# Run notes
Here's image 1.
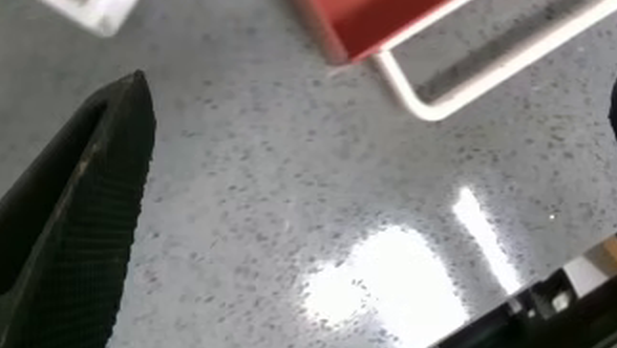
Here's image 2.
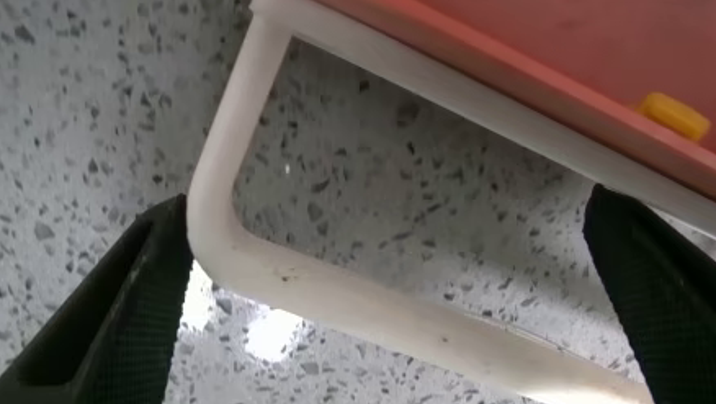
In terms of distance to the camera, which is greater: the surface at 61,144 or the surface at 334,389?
surface at 334,389
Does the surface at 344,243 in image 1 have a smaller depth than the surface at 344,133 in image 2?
no
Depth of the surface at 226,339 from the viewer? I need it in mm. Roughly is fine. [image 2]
147
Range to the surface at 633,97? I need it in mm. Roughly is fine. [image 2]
135
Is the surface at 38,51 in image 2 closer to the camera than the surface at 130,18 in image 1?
yes
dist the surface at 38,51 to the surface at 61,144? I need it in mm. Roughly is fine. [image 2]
22
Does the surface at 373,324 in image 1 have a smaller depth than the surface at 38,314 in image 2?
no
